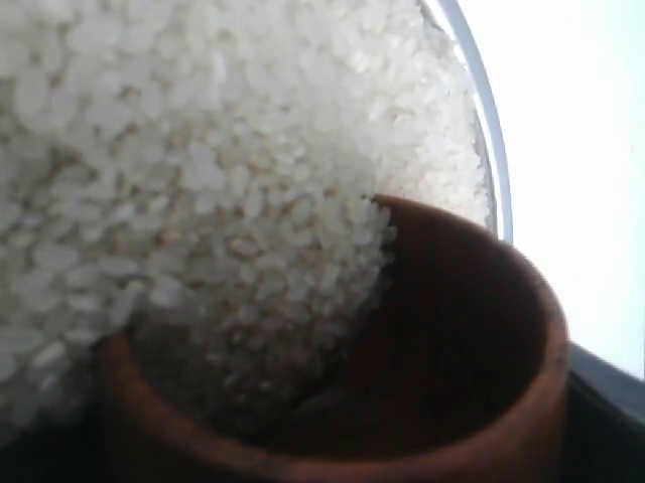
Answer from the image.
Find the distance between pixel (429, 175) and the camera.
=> about 12.9 cm
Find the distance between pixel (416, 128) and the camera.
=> about 12.1 cm
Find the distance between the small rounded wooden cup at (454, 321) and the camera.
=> about 11.0 cm
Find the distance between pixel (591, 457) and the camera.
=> about 7.7 cm
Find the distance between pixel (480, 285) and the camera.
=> about 10.3 cm
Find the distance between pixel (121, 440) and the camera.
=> about 6.8 cm
